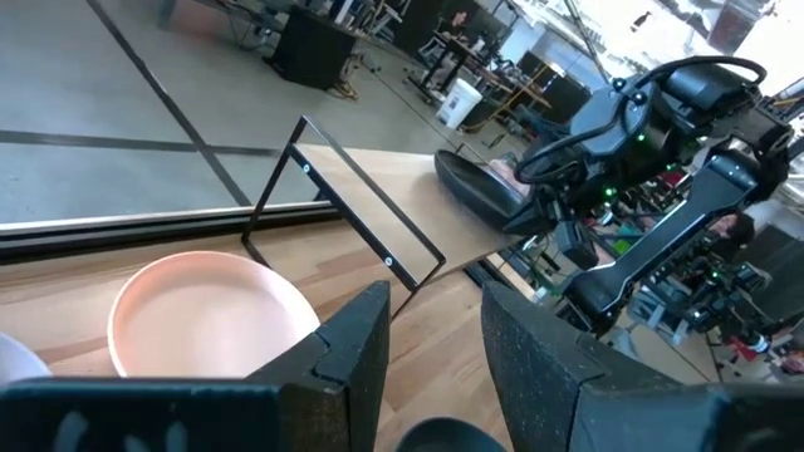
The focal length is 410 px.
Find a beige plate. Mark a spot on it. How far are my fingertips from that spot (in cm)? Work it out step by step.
Where the fingertips would meet: at (442, 300), depth ≈ 11.0 cm
Beige plate: at (207, 315), depth ≈ 38.3 cm
Forward = object depth - fingertip depth = 38.3 - 11.0 = 27.3 cm
Right of the fingertips ≈ -19.6 cm
Down from the fingertips ≈ 6.3 cm
Distance = √(forward² + right² + down²) = √(27.3² + (-19.6)² + 6.3²) = 34.2 cm
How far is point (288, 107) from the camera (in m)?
3.14
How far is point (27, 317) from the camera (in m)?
0.29
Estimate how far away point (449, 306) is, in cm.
65.3
